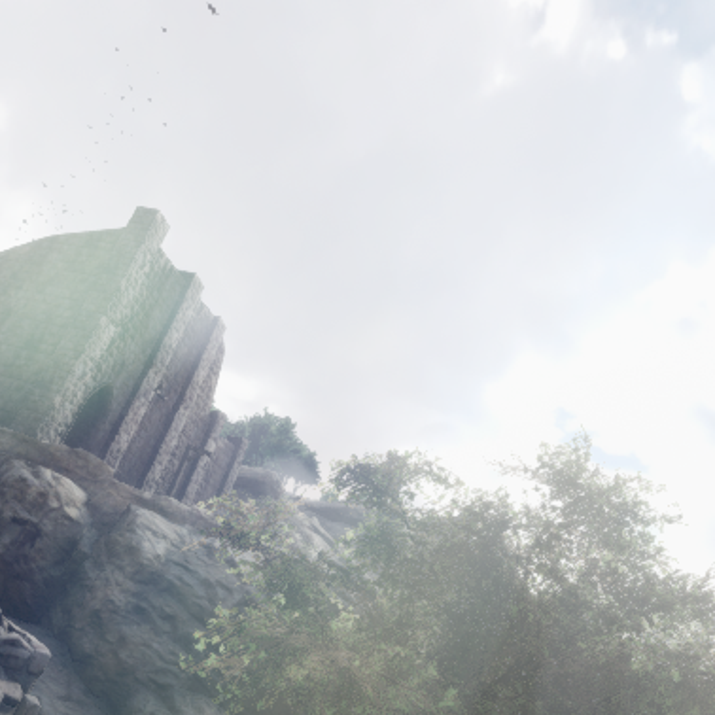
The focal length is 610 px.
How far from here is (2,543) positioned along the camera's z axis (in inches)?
664

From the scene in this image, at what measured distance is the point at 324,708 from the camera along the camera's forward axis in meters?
5.57

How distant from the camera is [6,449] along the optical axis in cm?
1945

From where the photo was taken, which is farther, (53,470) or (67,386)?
(67,386)

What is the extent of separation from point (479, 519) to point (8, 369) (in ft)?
77.4

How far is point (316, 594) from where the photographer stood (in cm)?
1097

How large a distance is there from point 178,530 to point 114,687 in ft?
16.2

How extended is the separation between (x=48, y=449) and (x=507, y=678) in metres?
16.7

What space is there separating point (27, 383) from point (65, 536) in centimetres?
947

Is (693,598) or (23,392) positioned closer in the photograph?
(693,598)

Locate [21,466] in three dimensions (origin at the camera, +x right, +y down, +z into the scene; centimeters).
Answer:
(-1079, 346, 1865)

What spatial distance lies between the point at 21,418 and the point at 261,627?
846 inches

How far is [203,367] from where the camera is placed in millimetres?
35361

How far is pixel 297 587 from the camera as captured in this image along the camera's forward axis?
10.3m

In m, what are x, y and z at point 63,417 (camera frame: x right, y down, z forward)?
(-12.43, 2.48, 24.55)

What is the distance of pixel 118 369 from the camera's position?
28103 mm

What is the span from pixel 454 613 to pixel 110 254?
23.9 meters

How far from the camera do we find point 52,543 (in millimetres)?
17699

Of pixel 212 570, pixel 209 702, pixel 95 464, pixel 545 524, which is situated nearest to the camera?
pixel 545 524

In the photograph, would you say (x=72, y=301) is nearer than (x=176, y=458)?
Yes

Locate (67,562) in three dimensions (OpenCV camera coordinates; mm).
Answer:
(-8842, 6177, 17886)

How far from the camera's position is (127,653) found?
54.1ft

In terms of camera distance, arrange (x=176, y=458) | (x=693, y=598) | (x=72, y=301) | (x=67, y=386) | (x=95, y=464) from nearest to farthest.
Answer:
(x=693, y=598) → (x=95, y=464) → (x=67, y=386) → (x=72, y=301) → (x=176, y=458)
